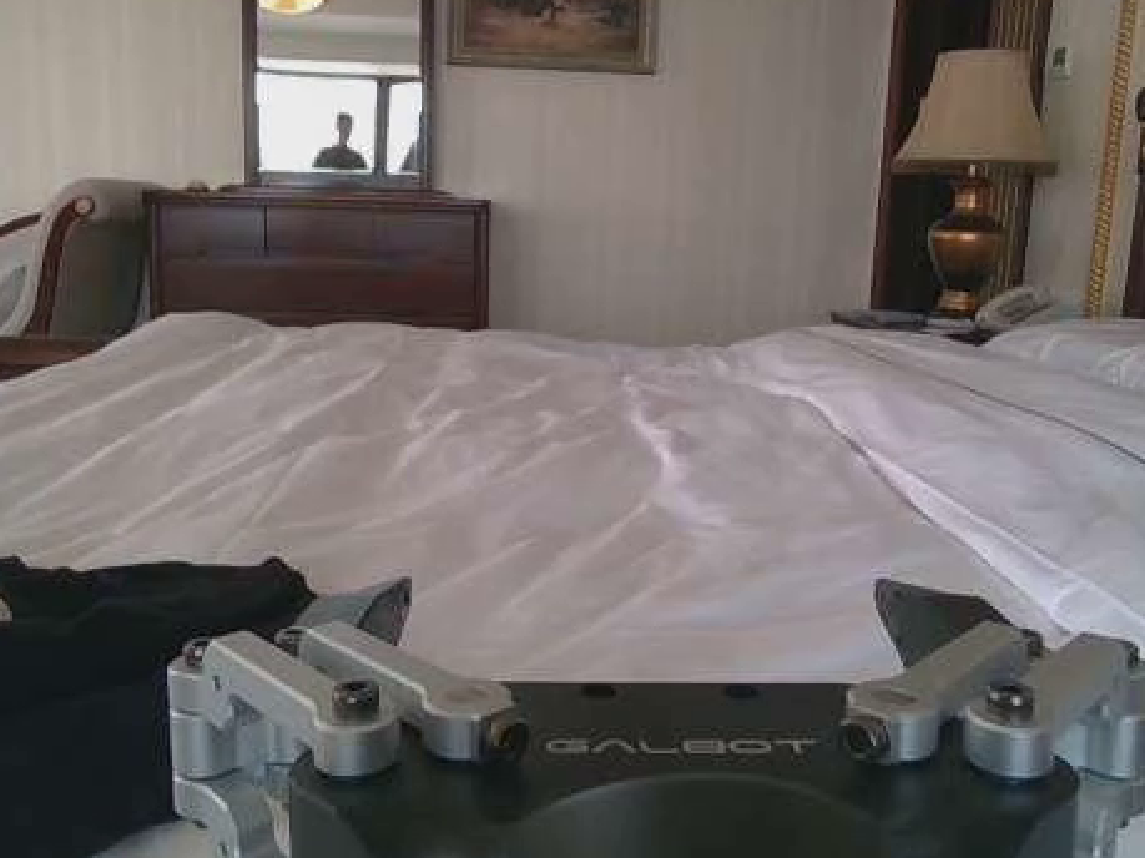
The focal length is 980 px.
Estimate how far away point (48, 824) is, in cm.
40.0
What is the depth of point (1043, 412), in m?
1.04
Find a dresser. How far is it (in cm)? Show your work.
Pixel: (288, 255)
Endpoints: (151, 252), (488, 261)
Size in pixels = sqrt((488 - 151)^2 + (261 - 252)^2) = 337 px
Real size ≈ 111.3 cm
Distance from the camera = focal length * real size / size in pixels = 980 * 111.3 / 337 = 323.7 cm
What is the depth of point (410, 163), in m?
3.69
